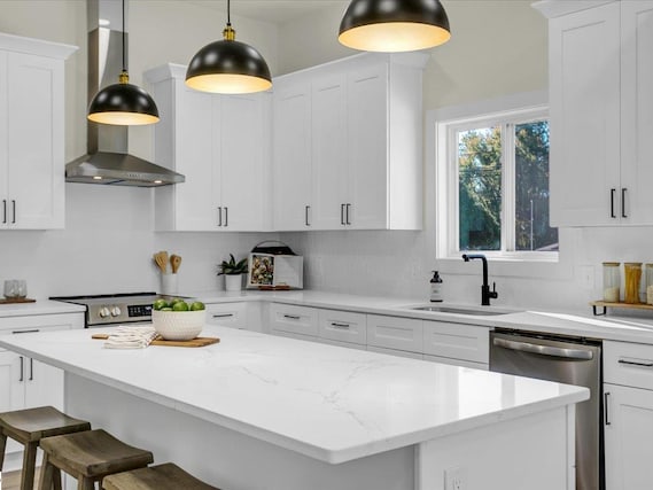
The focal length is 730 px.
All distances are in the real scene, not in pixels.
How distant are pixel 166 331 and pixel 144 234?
262 centimetres

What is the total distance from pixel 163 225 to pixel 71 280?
30.0 inches

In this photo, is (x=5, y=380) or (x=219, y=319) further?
(x=219, y=319)

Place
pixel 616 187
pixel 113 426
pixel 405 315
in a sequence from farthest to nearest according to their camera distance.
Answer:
pixel 405 315 > pixel 616 187 > pixel 113 426

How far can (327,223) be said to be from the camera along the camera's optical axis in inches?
207

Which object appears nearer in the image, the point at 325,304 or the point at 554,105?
the point at 554,105

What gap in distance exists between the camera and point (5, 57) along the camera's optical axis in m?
4.38

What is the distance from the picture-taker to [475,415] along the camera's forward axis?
1.82 m

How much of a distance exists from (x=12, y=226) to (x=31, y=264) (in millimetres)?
497

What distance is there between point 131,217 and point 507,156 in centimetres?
272

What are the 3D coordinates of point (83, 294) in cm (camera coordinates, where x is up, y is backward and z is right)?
(-35, -511, -172)

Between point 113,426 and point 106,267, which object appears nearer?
point 113,426

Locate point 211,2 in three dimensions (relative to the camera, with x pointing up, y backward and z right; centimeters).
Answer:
(191, -569, -90)

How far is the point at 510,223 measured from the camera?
185 inches

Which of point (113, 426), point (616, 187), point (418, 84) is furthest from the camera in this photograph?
point (418, 84)

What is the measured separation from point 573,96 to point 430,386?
215cm

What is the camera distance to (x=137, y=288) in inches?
213

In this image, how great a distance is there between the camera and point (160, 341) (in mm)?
2969

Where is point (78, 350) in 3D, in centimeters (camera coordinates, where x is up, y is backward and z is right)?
(-42, -285, -98)

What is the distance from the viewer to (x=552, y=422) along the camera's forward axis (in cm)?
212

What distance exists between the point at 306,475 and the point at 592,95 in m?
2.52

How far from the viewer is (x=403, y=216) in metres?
4.91

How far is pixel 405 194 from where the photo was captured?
4.93 m
